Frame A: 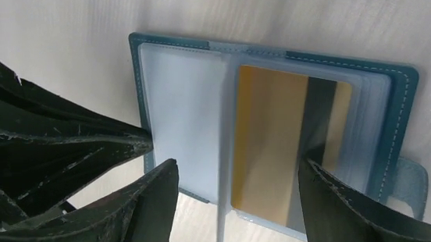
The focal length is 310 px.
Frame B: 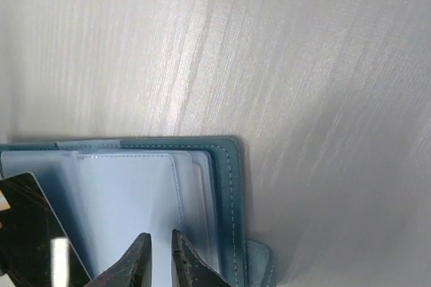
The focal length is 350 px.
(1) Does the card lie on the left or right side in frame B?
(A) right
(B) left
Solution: (B)
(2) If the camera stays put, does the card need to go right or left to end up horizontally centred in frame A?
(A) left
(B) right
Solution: (A)
